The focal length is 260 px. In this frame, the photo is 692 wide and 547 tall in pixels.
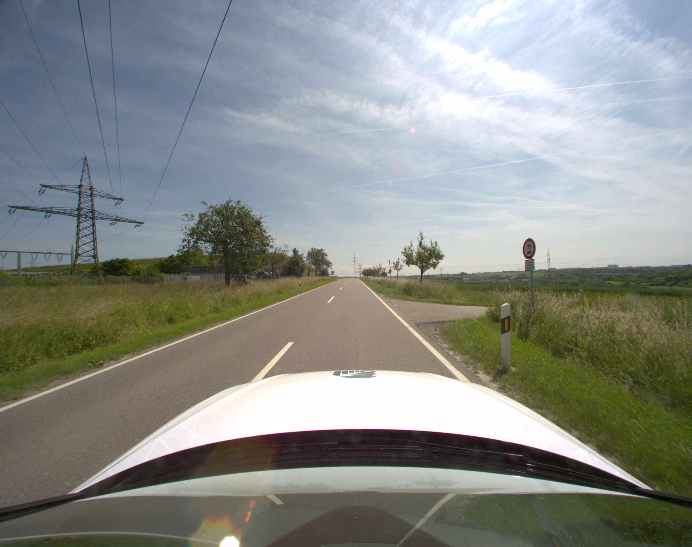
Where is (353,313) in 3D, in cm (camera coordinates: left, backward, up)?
(-12, -1013, -160)

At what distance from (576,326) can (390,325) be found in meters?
4.22

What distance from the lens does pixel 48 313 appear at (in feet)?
19.7

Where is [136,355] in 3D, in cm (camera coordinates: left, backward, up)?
(441, -533, -171)

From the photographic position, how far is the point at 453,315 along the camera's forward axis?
394 inches

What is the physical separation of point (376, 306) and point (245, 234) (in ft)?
32.4

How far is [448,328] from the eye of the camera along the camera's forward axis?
6.97 metres

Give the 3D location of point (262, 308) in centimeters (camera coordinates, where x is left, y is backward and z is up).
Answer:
(452, -1318, -181)

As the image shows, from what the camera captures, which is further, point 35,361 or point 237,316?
point 237,316

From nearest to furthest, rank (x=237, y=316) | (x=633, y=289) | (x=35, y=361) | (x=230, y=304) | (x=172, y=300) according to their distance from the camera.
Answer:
(x=35, y=361) < (x=172, y=300) < (x=237, y=316) < (x=230, y=304) < (x=633, y=289)

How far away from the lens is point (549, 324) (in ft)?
19.0

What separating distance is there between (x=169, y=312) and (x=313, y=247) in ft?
179

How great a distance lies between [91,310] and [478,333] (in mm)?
10015

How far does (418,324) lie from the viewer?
8.04m

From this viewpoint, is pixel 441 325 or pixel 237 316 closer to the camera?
pixel 441 325

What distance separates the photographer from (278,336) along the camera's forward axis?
657 cm

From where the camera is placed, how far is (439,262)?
20559mm

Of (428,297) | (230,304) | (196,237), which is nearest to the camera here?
(230,304)

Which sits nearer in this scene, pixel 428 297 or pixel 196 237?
pixel 428 297

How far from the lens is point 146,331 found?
800cm

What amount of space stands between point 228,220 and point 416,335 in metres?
14.1

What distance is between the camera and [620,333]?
4.59 m

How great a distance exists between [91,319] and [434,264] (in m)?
19.0
